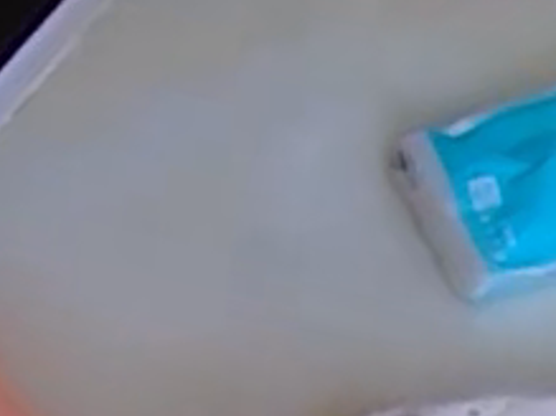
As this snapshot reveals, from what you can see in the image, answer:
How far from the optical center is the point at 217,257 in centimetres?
43.3

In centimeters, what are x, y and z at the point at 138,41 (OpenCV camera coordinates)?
(-4.5, -5.4, 47.7)

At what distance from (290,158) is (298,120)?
0.052ft

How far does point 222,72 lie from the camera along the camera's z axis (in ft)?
1.551

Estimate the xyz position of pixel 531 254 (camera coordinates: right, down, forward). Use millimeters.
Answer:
(72, 13, 417)

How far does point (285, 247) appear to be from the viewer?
1.424 ft

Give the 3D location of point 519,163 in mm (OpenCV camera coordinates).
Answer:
(70, -13, 427)

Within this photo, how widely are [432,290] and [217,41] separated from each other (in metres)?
0.114

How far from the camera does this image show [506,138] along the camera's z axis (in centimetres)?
43.5

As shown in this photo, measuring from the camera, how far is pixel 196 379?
406 mm

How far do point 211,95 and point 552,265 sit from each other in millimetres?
122

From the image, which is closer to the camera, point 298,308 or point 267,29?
point 298,308

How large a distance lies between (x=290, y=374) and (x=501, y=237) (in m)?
0.070

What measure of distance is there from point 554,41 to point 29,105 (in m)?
0.168

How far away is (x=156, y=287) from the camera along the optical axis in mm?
425

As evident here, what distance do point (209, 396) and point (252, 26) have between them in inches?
5.47

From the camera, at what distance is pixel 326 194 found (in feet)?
1.453

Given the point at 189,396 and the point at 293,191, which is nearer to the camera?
the point at 189,396

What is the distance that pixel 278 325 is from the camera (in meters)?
0.418

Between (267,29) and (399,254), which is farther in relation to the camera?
(267,29)

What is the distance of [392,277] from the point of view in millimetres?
428
